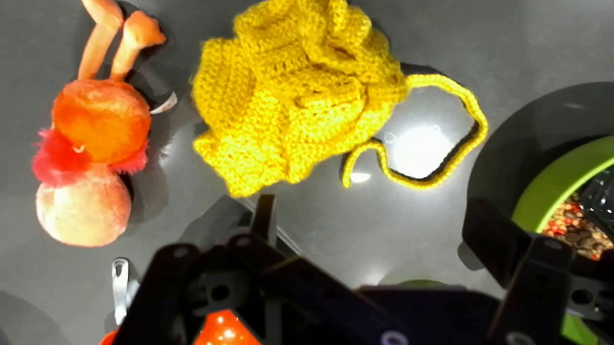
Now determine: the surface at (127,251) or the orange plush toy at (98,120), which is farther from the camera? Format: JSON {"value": "surface at (127,251)"}
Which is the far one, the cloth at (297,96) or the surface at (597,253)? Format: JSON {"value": "surface at (597,253)"}
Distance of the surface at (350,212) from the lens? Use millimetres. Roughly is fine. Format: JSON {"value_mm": 360}
